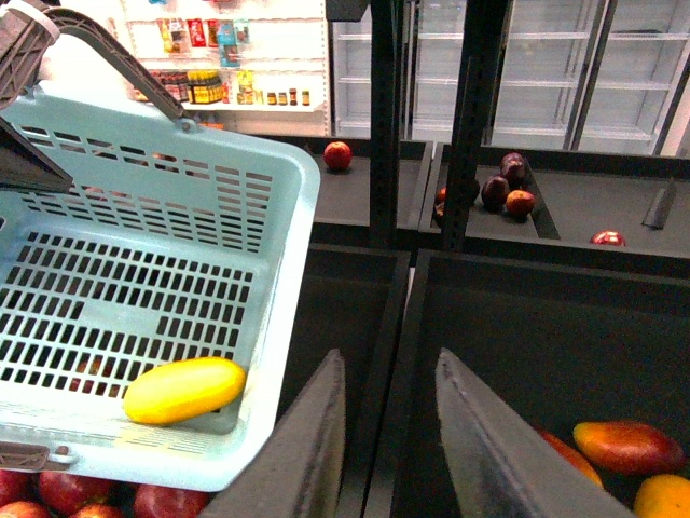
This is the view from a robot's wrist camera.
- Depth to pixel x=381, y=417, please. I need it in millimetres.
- 538 millimeters
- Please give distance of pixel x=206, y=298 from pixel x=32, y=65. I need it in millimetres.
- 309 millimeters
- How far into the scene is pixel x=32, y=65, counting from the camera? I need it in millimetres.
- 251 millimeters
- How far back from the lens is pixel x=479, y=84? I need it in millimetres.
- 699 millimeters
